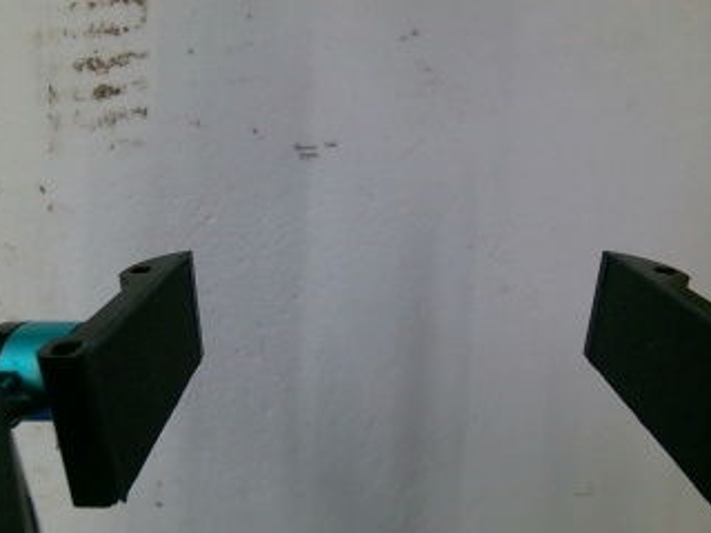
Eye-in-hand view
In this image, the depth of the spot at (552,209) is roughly 7 inches.
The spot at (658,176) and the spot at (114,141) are 8 inches apart.
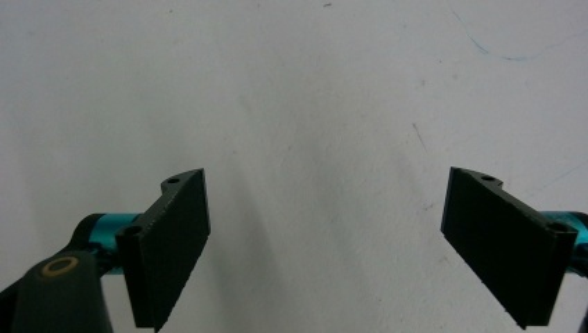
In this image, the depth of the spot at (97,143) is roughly 6 inches.
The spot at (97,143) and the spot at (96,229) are 3 inches apart.
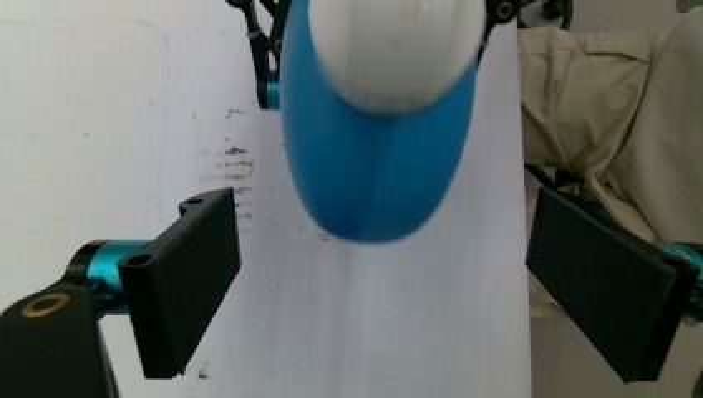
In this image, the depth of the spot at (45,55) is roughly 12 inches.
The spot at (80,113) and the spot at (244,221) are 7 inches apart.
